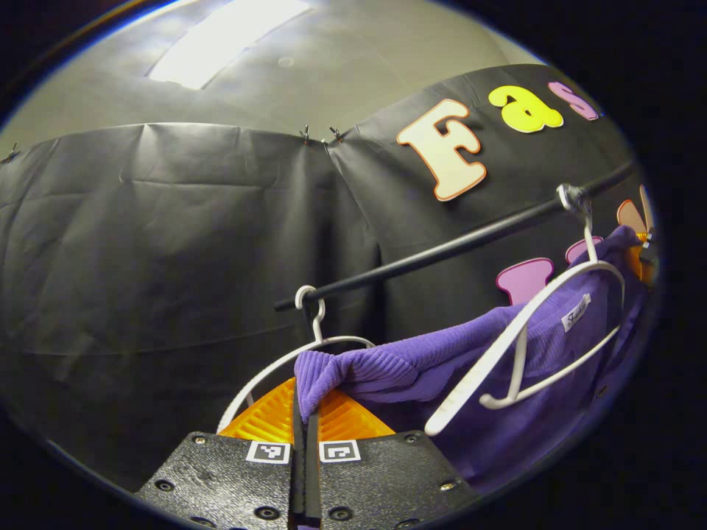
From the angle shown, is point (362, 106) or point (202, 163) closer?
point (202, 163)

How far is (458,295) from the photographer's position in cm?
58.4

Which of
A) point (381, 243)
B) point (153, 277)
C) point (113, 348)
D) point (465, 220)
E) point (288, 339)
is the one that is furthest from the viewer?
point (381, 243)

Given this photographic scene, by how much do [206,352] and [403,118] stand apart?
3.038ft

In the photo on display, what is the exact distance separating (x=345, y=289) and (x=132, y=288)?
0.33 metres

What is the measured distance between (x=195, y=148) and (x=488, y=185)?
74.9 centimetres

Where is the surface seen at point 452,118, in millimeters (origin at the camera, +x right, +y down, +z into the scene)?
(324, -483, 530)

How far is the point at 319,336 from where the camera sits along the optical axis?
0.31 meters

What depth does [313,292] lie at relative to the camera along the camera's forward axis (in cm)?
31.4

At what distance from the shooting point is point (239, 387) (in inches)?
12.13

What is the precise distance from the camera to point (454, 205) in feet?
1.91

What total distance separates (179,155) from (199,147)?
0.234ft

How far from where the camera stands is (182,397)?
0.764ft

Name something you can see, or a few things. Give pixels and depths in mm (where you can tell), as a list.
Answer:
- bright ceiling light (225,40)
- black rail (461,243): 222 mm
- purple ribbed garment (424,368)

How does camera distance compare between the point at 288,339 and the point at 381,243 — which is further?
the point at 381,243

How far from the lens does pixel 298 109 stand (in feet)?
2.56

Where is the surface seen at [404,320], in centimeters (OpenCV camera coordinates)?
(15.3, 17.9, 65.7)

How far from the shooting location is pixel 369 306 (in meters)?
0.62
